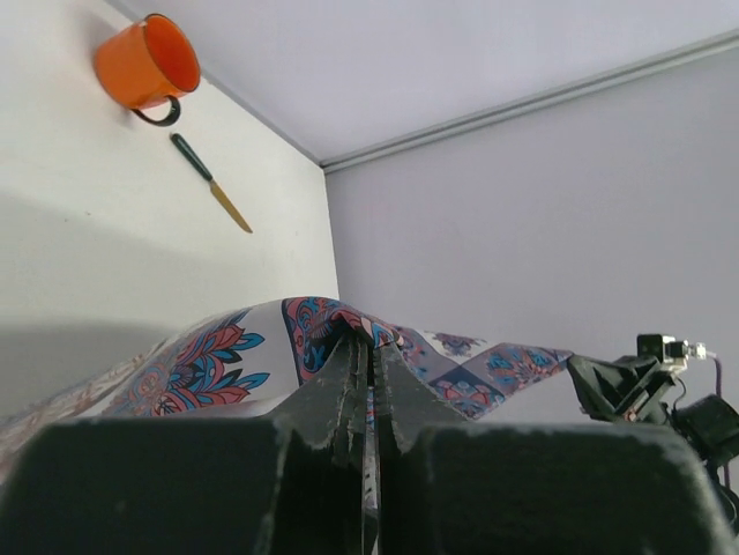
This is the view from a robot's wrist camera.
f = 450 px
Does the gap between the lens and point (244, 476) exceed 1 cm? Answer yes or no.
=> Yes.
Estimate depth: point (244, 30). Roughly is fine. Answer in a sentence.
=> From the viewpoint of this photo, point (244, 30) is 68 cm away.
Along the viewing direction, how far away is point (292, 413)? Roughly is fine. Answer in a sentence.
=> Along the camera's viewing axis, point (292, 413) is 8 cm out.
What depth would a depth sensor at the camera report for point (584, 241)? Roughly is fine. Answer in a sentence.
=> Relative to the camera, point (584, 241) sits at a depth of 91 cm.
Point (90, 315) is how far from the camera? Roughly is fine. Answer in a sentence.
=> From where the picture was taken, point (90, 315) is about 46 cm away.
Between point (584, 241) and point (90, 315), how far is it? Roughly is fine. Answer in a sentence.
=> The straight-line distance between point (90, 315) and point (584, 241) is 85 cm.
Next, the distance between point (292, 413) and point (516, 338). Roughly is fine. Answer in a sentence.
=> The segment joining point (292, 413) and point (516, 338) has a length of 92 cm.
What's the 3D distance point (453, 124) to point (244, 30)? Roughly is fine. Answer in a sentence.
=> Measured point to point, point (453, 124) and point (244, 30) are 51 cm apart.
